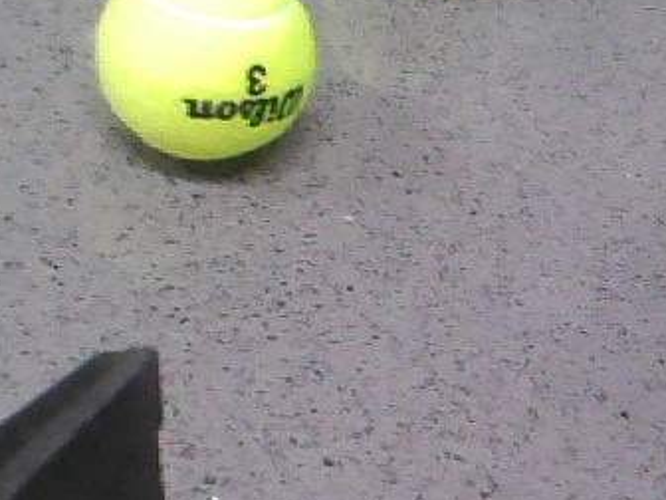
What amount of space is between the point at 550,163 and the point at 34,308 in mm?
195

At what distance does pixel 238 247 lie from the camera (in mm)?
312

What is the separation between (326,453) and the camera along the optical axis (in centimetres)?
27.1

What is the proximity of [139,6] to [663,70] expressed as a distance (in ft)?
0.827

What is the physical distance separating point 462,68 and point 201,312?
16.9cm

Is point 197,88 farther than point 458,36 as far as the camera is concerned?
No

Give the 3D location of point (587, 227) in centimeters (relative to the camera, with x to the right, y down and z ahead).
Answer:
(9.4, -0.8, 35.1)

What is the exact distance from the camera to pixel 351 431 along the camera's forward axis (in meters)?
0.277

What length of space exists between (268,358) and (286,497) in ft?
0.139

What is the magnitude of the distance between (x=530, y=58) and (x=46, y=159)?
0.680 feet

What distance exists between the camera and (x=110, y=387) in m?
0.099

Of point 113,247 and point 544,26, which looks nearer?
point 113,247

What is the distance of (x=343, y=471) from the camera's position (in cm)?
26.8

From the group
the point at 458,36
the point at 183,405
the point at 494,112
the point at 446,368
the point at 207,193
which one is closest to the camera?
the point at 183,405

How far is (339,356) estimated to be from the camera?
29.2 centimetres

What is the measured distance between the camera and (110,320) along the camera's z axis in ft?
0.934

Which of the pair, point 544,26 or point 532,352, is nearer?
point 532,352

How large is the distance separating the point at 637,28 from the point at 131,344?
0.295 meters

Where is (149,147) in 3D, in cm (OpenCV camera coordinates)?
(-6.1, -3.4, 33.2)

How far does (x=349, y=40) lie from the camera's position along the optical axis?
39.4 cm

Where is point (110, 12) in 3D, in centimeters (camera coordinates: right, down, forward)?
(-6.7, -7.2, 29.9)

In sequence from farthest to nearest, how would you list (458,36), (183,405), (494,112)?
(458,36)
(494,112)
(183,405)

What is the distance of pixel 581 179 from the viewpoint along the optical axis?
36.9cm
